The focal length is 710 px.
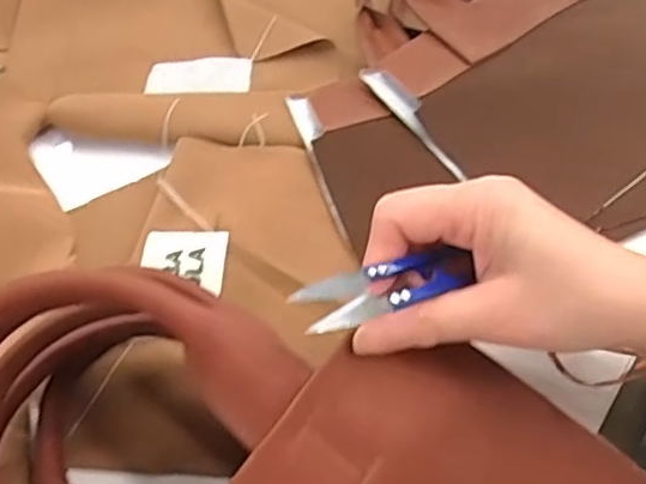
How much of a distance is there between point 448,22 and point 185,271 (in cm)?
22.2

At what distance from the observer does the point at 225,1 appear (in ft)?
1.678

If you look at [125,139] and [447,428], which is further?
[125,139]

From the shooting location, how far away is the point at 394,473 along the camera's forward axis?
0.275 meters

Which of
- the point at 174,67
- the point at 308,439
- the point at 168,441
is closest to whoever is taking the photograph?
the point at 308,439

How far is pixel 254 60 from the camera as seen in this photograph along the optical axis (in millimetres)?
481

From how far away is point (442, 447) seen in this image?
0.282 metres

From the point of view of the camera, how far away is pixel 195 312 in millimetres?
266

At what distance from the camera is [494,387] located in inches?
11.62

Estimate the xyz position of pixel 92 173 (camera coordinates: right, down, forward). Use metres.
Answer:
(-0.139, -0.044, 0.446)

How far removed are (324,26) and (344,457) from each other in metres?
0.315

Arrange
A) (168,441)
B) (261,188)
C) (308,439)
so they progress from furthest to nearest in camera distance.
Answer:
(261,188) > (168,441) > (308,439)

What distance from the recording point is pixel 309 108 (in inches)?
16.67

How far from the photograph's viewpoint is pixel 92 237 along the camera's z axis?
15.29 inches

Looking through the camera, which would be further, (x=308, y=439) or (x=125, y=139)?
(x=125, y=139)

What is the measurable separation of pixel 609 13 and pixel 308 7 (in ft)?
0.689

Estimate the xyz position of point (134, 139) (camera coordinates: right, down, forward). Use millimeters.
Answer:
(-113, -63, 437)

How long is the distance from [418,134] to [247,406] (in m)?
0.205

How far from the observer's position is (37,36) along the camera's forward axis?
1.599 feet

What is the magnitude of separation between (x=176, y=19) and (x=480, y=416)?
36.3cm

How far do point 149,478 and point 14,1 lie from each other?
34.5 centimetres

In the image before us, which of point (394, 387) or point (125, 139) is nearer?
point (394, 387)

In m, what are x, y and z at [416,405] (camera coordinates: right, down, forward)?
(0.037, 0.063, 0.284)
